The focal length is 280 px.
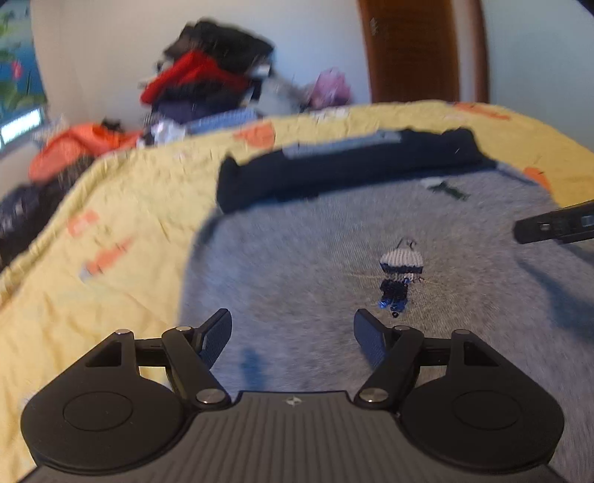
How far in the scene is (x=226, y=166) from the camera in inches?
15.26

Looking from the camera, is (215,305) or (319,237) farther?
(319,237)

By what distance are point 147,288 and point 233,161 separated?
240mm

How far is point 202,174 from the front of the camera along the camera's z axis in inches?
17.25

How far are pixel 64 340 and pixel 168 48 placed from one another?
2006 mm

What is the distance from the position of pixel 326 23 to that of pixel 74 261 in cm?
235.4

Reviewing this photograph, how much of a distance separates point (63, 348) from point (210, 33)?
193.3 cm

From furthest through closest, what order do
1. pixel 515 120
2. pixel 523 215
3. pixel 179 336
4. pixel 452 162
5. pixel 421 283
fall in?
1. pixel 515 120
2. pixel 452 162
3. pixel 523 215
4. pixel 421 283
5. pixel 179 336

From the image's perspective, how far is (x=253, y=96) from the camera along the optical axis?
1.643m

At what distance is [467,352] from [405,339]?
0.024 meters

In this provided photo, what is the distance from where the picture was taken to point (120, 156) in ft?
1.933

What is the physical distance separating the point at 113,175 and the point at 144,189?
0.187 meters

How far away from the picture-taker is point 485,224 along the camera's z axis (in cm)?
22.6

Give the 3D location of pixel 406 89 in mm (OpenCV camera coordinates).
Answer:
(986, -1371, 1990)

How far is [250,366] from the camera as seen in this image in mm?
164

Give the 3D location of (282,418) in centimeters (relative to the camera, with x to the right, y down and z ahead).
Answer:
(-0.2, 3.7, 5.2)

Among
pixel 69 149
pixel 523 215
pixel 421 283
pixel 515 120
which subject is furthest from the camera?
pixel 69 149

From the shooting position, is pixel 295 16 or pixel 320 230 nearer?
pixel 320 230

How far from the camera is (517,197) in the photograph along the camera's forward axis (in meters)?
0.247

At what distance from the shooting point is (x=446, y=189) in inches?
11.14

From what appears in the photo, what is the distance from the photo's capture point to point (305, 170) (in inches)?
13.59

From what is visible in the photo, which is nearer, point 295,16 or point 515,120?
point 515,120

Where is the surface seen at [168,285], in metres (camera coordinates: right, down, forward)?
(-0.117, 0.036, 0.243)
